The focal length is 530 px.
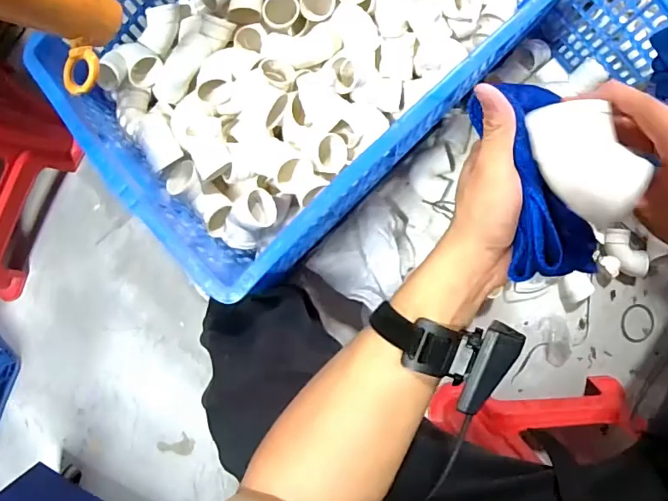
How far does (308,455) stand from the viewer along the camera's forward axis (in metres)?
0.344

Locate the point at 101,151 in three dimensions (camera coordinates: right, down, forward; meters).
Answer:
(-0.307, -0.121, 0.624)

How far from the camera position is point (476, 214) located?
0.329 metres

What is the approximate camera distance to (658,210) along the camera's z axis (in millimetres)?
291

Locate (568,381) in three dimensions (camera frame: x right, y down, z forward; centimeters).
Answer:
(47.2, 27.4, 98.7)

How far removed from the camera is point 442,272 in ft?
1.141

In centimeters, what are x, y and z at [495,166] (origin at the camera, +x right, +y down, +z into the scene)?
(10.0, -5.3, 31.8)

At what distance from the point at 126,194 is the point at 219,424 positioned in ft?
0.939

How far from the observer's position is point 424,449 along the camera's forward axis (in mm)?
435

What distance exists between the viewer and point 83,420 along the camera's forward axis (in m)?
1.011

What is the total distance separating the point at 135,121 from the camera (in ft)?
2.558

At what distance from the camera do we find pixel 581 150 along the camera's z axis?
294 millimetres

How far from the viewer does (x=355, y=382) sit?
0.350 m
